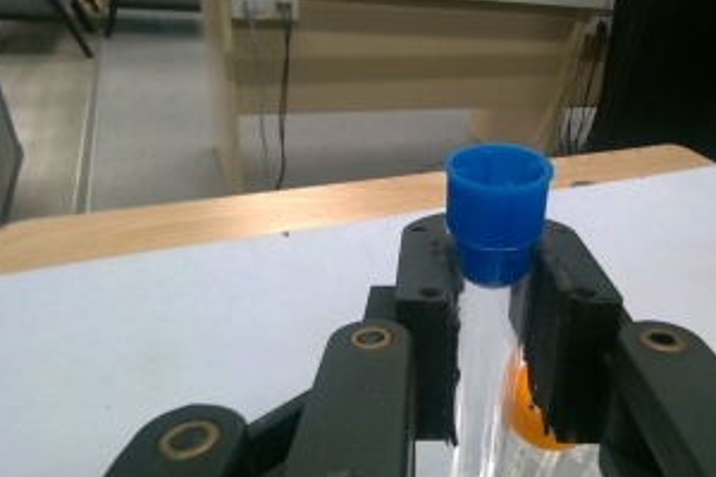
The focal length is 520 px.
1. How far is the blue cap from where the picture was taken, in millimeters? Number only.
91
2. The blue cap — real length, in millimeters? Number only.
28
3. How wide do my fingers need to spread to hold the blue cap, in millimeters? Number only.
18
